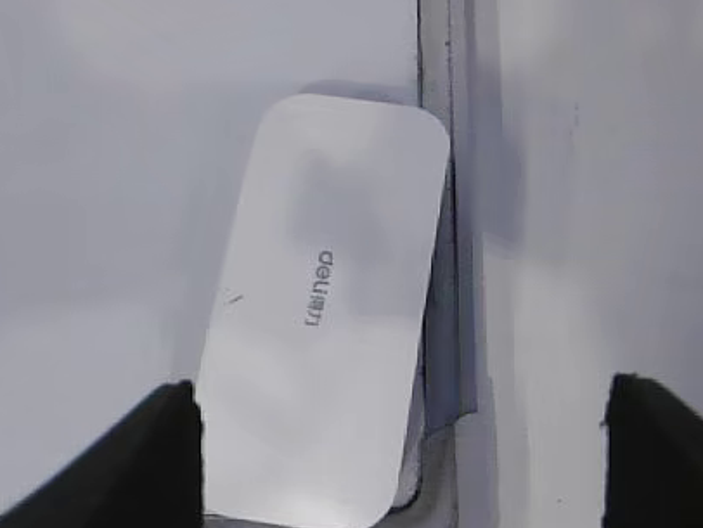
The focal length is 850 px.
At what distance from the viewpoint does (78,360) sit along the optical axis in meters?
0.278

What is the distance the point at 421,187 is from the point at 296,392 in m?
0.070

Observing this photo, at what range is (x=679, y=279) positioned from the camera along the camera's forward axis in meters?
0.277

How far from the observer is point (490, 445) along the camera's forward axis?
0.883 ft

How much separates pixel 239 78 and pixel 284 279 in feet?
0.303

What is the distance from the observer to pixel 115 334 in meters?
0.280

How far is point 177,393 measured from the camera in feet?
0.367

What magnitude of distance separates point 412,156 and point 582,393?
0.309 feet

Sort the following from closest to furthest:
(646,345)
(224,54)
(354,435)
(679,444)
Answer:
(679,444) → (354,435) → (646,345) → (224,54)

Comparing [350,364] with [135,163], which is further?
[135,163]

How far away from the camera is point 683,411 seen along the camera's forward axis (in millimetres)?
104

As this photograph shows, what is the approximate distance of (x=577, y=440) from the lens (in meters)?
0.267

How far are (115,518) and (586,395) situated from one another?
20.7 cm

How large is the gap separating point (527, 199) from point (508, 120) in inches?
1.20

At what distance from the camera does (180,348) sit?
10.89 inches

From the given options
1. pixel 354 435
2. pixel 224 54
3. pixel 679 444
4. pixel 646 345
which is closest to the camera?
pixel 679 444

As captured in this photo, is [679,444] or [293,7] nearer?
[679,444]

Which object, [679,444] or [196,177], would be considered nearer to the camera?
[679,444]

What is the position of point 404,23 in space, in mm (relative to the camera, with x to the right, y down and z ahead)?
(19, -86, 301)

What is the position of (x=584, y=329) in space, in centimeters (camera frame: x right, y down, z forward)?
(7.7, 2.2, 27.6)

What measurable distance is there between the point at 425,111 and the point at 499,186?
44mm

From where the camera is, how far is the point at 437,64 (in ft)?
0.969

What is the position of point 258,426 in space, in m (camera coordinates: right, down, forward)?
(-0.025, 0.045, 0.238)
